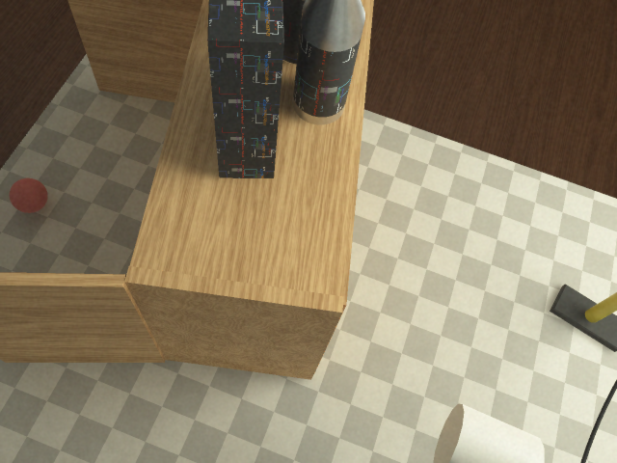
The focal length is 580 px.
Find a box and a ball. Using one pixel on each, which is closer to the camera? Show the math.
Box: pixel (246, 84), depth ≈ 50.8 cm
Ball: pixel (28, 195), depth ≈ 91.5 cm
Comparison: 50.8 < 91.5
Answer: box
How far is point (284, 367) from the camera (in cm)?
83.2
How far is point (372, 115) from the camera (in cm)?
111.5
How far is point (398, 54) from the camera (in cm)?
243.2
